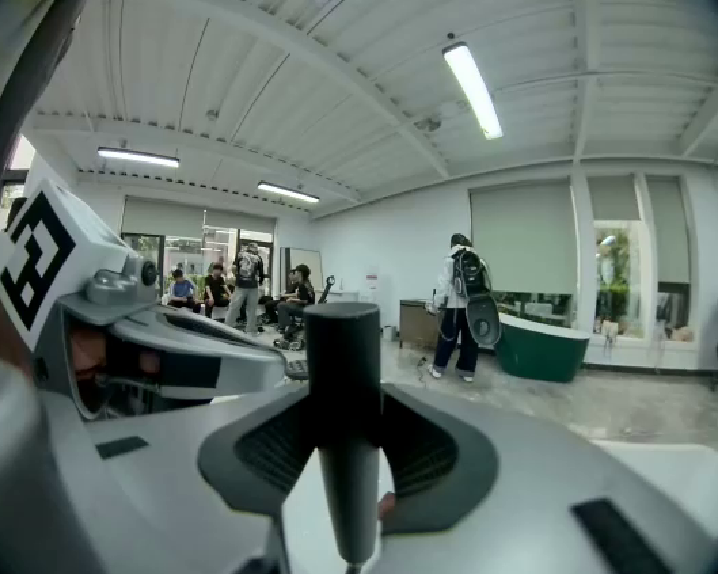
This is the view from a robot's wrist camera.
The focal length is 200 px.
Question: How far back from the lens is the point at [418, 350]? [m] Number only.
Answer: 2.95

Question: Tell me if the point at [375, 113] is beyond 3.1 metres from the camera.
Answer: nope

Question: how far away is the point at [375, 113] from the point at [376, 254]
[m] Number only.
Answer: 2.56

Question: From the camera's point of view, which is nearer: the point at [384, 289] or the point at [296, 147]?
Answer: point at [296, 147]

